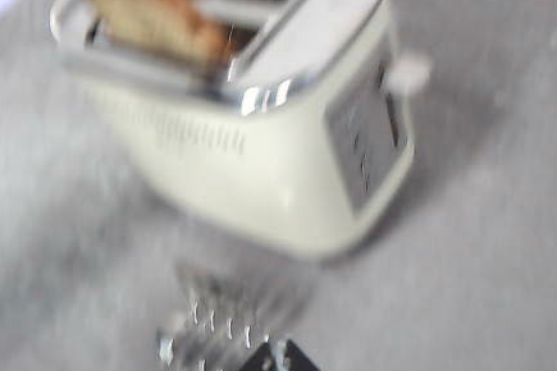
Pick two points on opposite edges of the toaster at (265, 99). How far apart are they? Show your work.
Real size ~ 24.3 cm
Endpoints: (92, 99), (407, 99)
Apparent size = 407 - 92 = 315 px
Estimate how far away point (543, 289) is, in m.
0.405
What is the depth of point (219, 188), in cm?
45.1
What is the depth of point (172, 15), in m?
0.368
